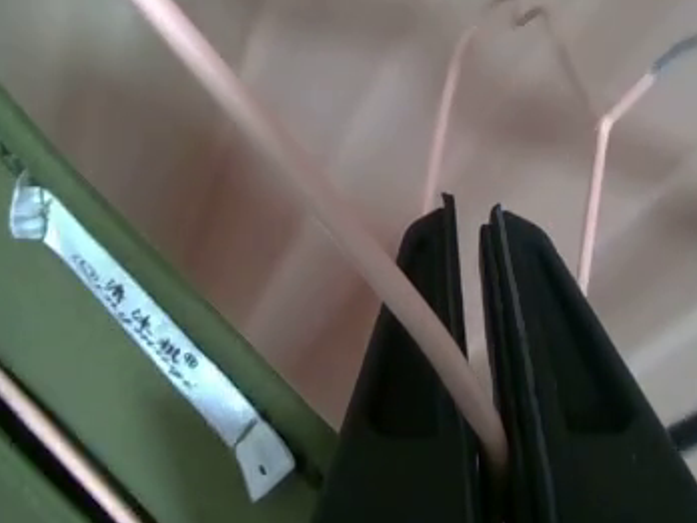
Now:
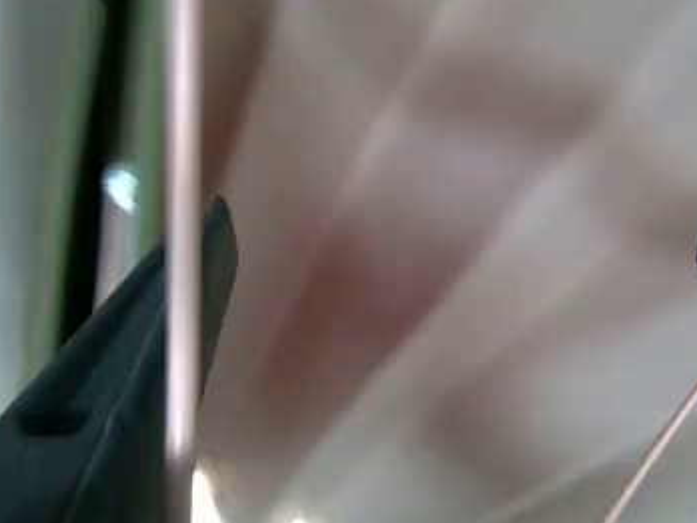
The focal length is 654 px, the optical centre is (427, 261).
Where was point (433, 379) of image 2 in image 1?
[332, 274]
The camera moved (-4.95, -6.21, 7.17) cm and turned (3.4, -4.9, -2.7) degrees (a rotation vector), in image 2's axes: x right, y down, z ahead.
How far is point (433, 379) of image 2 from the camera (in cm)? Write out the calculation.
Same point in image 1: (332, 274)
Lens distortion: small
Without the rotation = (332, 274) rotated by (-3.4, 4.9, 2.7) degrees = (387, 309)
Disparity in y = 309 - 379 = -70 px
Pixels from centre = 309 - 261 = 48 px
Depth = (focal length * move down - pixels from centre * move ahead) / disparity = (654 * (-6.21) - 48 * 7.17) / (-70) = (-4061.34 - 344.16) / (-70) = -4405.5 / (-70) = 62.9 cm
